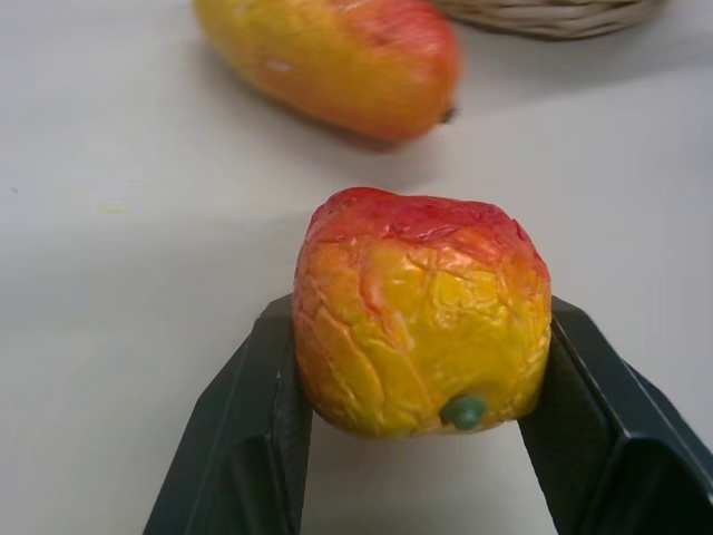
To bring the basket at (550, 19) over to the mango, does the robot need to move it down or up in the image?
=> down
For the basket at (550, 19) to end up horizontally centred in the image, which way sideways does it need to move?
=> left
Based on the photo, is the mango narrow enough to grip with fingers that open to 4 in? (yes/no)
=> yes
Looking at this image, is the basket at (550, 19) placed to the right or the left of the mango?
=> right
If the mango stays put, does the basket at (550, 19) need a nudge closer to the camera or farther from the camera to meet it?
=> closer
